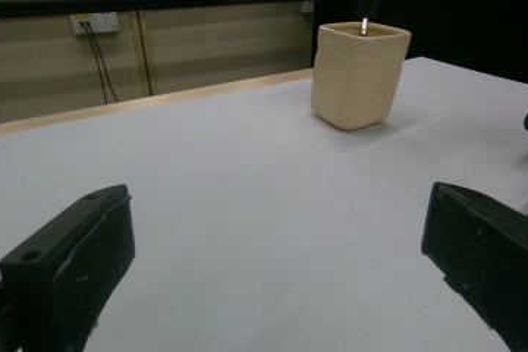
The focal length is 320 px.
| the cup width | 96 mm |
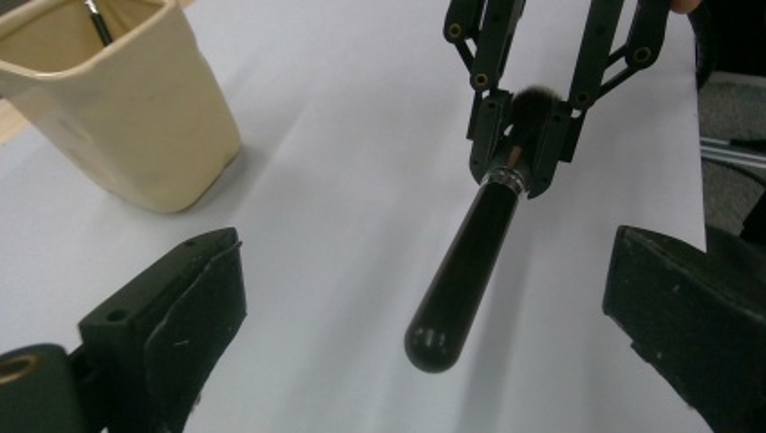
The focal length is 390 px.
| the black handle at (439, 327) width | 15 mm |
